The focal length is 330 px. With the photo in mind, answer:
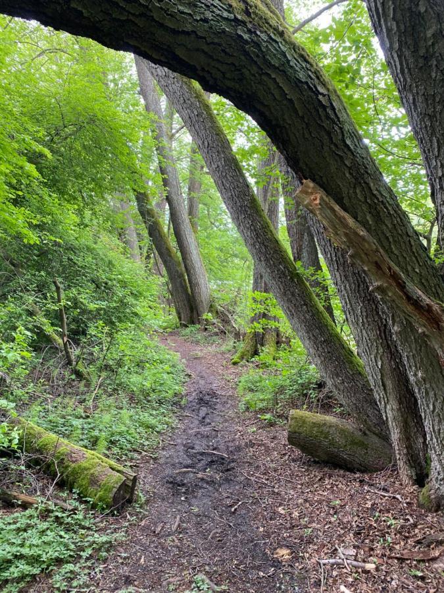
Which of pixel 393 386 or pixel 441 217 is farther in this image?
pixel 393 386

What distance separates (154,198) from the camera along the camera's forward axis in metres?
11.8

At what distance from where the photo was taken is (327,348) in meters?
3.63

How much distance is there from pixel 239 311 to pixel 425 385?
10.4 m

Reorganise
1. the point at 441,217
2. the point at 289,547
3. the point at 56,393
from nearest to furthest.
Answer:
the point at 441,217
the point at 289,547
the point at 56,393

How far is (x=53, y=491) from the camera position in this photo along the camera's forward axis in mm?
2859

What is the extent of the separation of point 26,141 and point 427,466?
19.2 ft

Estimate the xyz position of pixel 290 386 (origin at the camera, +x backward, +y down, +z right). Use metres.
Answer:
(-5.23, 1.42, 1.08)

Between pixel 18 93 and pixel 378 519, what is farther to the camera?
pixel 18 93

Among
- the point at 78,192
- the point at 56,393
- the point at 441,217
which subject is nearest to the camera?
the point at 441,217

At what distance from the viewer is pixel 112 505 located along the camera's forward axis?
2867mm

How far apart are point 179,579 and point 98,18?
3.31 metres

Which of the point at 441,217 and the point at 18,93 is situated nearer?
the point at 441,217

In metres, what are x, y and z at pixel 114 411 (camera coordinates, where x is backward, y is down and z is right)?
(-4.60, 1.60, -1.50)

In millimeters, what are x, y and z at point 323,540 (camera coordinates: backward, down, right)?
(-2625, 1935, 810)

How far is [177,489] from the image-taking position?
3.42 metres

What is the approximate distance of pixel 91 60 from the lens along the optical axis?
6.98 m

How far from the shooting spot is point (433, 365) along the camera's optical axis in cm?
225

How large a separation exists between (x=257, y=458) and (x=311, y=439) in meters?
0.82

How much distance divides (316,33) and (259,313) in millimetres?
5181

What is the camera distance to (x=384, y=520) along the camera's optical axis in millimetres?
2635

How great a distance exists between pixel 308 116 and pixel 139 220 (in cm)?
1222

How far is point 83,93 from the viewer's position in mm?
6039
